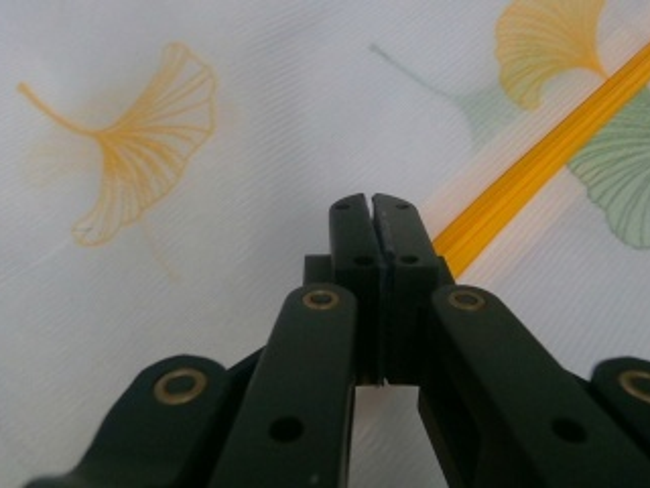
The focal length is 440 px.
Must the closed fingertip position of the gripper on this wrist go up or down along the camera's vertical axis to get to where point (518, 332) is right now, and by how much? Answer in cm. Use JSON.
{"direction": "down", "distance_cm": 1.7}

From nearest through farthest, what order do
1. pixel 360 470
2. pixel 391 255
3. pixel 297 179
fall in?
pixel 391 255 → pixel 360 470 → pixel 297 179

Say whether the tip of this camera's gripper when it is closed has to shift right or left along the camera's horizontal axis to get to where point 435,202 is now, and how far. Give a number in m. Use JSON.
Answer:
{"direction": "right", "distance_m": 0.022}

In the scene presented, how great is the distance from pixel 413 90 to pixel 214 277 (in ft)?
0.251

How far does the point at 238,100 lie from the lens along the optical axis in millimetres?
125

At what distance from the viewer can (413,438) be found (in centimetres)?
9.8

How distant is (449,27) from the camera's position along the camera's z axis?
0.433 feet

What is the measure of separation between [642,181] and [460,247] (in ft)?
0.177

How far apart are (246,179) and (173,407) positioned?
7.4 centimetres

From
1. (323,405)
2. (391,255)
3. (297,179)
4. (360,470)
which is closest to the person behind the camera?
(323,405)

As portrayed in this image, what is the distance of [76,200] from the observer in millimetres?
119

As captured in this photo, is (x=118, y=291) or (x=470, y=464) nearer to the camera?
(x=470, y=464)

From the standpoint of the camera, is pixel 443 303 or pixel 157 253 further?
pixel 157 253

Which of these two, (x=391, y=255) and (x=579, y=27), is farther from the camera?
(x=579, y=27)

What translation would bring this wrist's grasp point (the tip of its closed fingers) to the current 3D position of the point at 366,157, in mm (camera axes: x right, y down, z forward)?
(3, -19, 14)

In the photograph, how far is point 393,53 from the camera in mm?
130

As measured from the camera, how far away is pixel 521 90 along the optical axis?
0.127m

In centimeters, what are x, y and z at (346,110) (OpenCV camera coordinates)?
(0.6, -3.8, 12.5)

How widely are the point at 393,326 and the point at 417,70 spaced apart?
3.30 inches

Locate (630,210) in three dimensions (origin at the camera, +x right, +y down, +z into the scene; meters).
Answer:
(0.081, -0.009, 0.114)

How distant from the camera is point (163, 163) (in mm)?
121

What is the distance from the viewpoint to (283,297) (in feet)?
0.362

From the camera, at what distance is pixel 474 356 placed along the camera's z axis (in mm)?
59

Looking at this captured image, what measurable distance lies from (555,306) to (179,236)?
0.319 ft

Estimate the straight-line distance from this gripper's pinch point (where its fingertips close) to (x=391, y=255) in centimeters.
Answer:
3.0

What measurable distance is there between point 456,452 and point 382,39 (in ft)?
0.371

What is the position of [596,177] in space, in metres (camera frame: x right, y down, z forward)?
(0.074, -0.018, 0.117)
